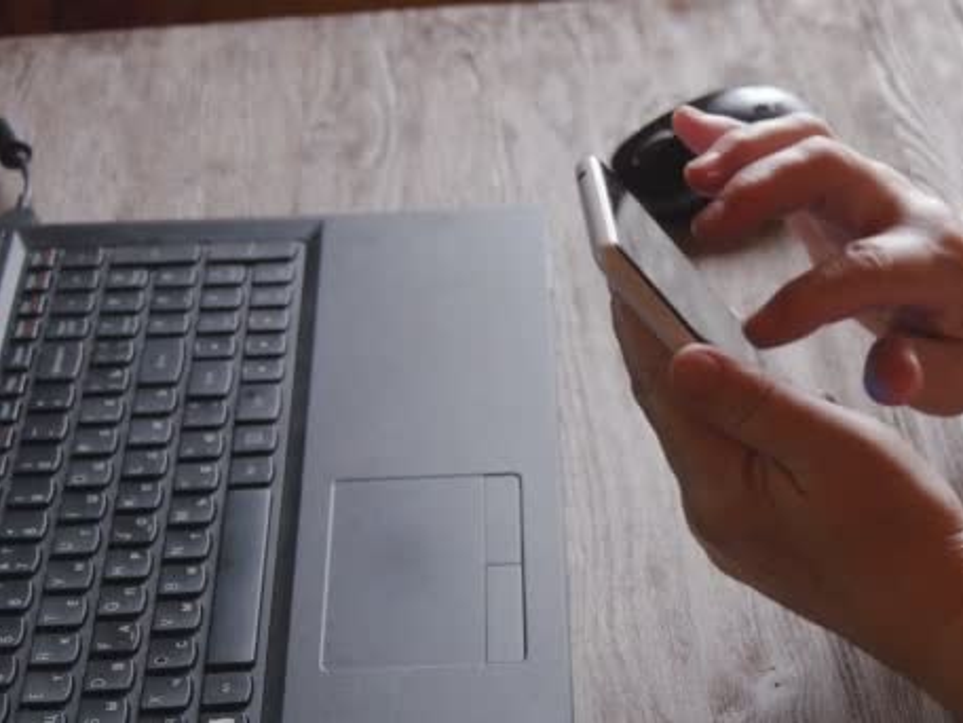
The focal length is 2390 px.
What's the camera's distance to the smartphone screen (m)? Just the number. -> 1.140
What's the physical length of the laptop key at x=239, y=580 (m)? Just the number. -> 0.084
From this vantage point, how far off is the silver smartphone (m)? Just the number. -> 1.107
